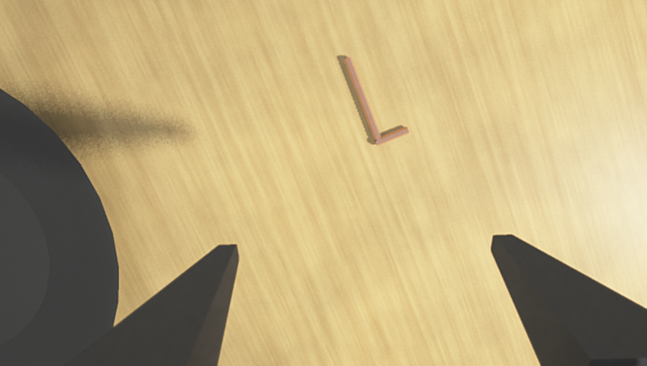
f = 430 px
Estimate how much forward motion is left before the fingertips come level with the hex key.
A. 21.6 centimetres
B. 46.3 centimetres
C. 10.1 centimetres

C. 10.1 centimetres

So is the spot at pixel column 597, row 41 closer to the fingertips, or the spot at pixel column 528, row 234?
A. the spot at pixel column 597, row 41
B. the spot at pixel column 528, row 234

B. the spot at pixel column 528, row 234

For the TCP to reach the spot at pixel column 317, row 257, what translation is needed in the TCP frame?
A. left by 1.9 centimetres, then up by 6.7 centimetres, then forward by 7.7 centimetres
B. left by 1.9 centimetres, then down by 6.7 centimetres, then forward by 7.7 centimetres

B. left by 1.9 centimetres, then down by 6.7 centimetres, then forward by 7.7 centimetres

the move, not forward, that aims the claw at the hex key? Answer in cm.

right by 1.0 centimetres, then up by 1.7 centimetres

